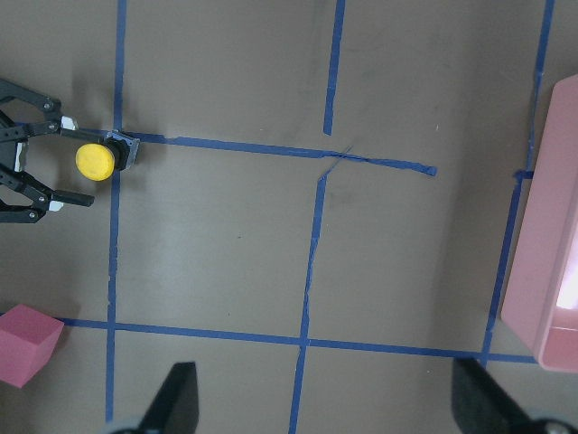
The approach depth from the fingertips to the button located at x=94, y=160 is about 0.26 m.
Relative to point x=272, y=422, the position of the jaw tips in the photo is higher.
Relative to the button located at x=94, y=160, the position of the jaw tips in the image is lower.
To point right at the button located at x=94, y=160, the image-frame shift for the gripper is up.
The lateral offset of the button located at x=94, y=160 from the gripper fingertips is 0.21 m to the left.
